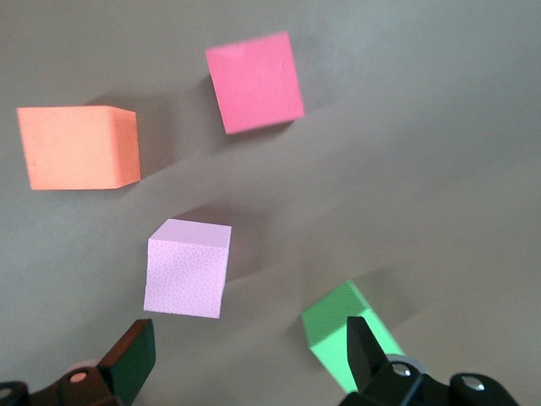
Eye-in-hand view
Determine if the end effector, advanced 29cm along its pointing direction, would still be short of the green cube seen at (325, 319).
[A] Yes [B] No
B
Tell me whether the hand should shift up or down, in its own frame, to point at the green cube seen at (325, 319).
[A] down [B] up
A
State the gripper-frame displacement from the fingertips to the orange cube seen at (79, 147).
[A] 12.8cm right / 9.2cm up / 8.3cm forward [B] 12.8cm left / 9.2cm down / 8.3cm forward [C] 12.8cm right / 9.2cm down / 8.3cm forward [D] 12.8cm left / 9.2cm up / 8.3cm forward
D
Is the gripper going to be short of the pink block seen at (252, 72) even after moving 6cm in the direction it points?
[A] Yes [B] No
A
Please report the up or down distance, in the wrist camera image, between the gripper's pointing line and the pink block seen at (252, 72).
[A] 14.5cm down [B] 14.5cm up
B
